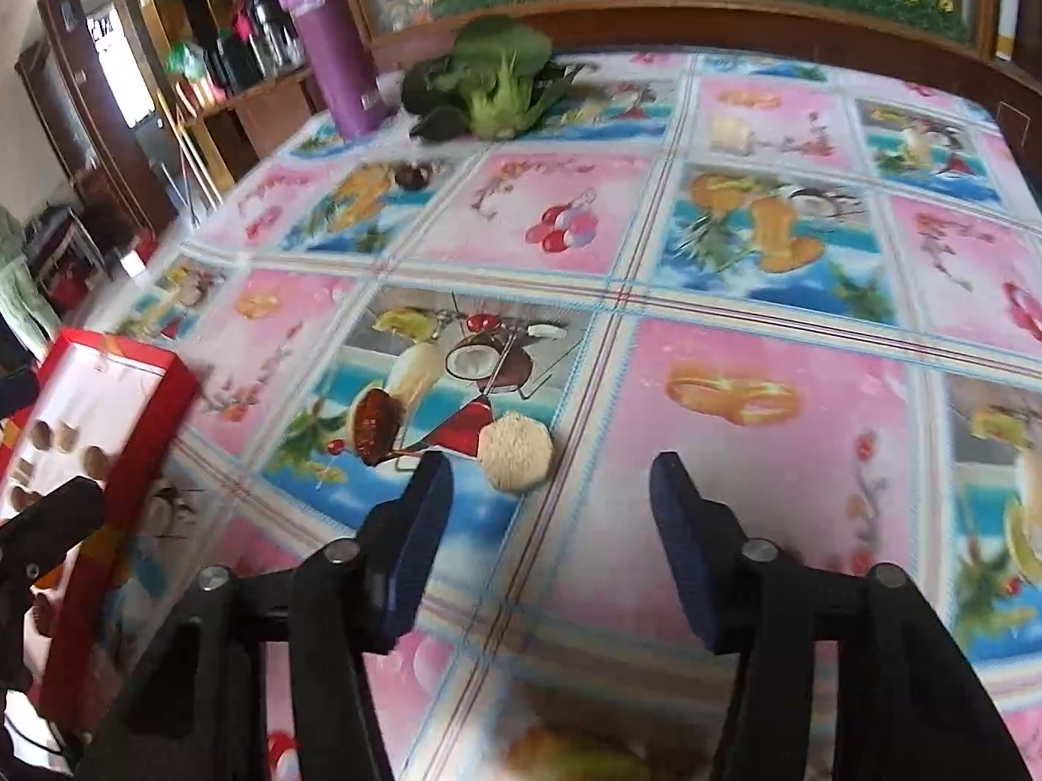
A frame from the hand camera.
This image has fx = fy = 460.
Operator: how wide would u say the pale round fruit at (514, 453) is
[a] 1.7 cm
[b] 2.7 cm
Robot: b
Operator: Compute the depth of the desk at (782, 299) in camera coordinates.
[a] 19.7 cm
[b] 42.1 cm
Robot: a
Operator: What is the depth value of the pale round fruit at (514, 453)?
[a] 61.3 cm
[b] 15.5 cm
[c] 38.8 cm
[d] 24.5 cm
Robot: b
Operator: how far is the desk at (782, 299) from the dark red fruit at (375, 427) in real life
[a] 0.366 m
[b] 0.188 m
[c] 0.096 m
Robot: b
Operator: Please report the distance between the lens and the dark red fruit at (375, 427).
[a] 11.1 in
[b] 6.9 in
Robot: b
